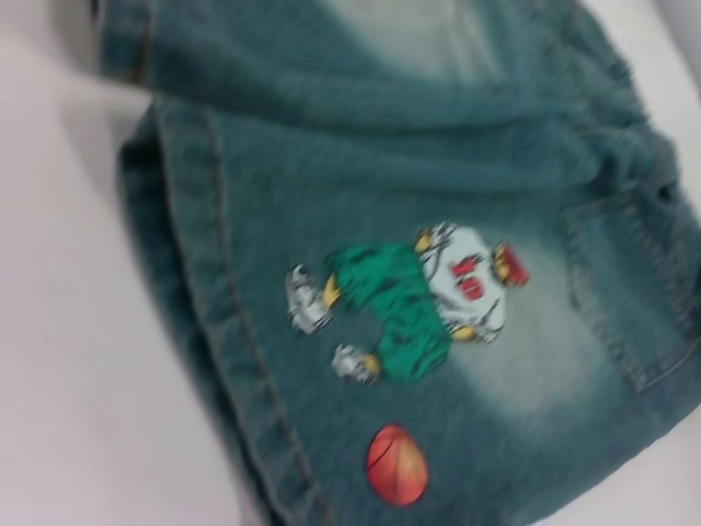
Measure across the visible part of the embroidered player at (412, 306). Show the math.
Real size ≈ 5.6 cm
Endpoints: (396, 244), (429, 372)
Apparent size = √((429 - 396)² + (372 - 244)²) = 132 px
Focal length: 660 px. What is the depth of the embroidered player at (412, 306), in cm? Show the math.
Depth = focal length · real size / apparent size = 660 · 5.6 / 132 = 28.0 cm
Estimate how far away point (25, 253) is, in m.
0.175
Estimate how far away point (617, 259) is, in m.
0.430
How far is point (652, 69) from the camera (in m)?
0.695
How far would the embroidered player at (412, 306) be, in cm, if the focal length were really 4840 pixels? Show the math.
Depth = focal length · real size / apparent size = 4840 · 5.6 / 132 = 205.3 cm
